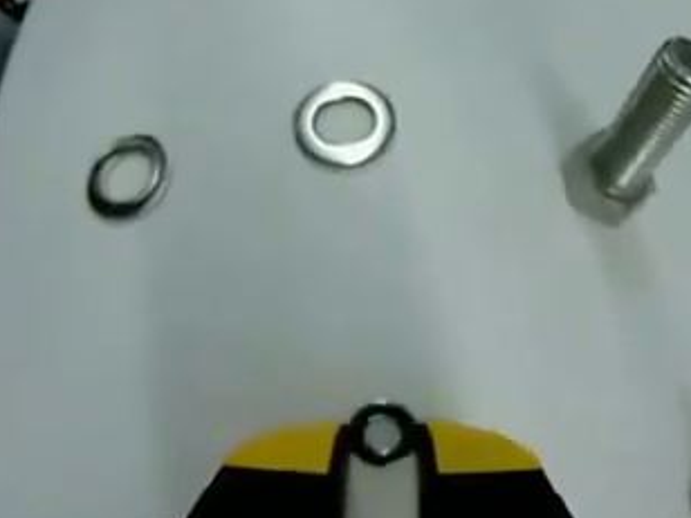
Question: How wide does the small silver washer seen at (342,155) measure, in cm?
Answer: ~3.4 cm

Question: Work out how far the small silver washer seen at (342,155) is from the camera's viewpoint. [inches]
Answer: ~6.1 in

